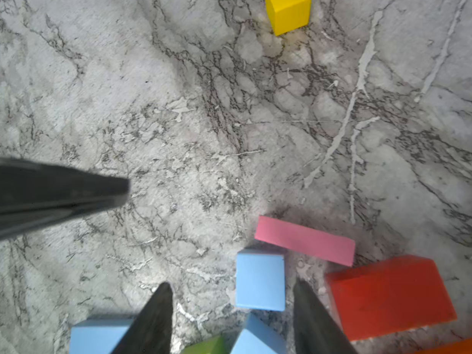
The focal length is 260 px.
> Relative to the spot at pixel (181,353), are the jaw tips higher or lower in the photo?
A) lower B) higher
B)
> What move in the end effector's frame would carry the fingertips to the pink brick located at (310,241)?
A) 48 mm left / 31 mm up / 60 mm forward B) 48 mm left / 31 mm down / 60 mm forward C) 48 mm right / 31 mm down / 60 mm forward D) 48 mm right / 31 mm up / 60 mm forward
C)
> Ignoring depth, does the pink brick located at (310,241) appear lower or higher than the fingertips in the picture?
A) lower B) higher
B)
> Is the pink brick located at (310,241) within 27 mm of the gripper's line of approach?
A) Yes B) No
B)
